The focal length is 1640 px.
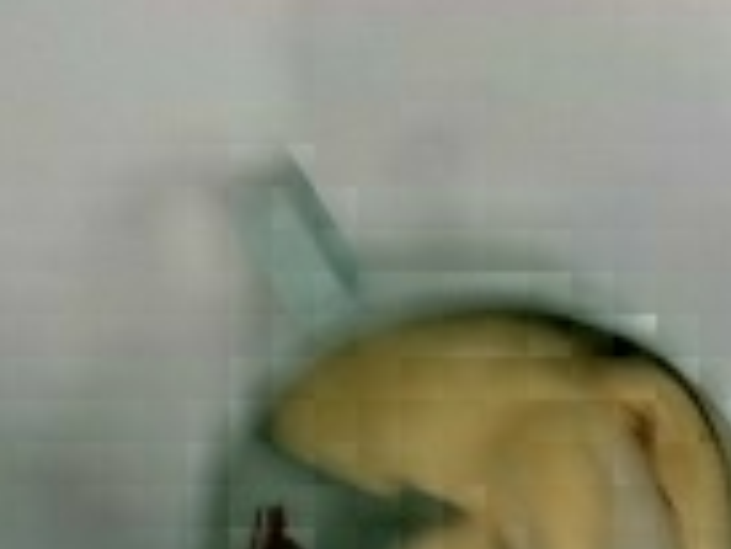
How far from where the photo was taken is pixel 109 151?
37.5 cm

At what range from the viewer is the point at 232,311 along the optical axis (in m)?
0.374

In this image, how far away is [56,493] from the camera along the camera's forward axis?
37.2 cm

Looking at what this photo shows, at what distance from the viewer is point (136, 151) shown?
1.232 ft
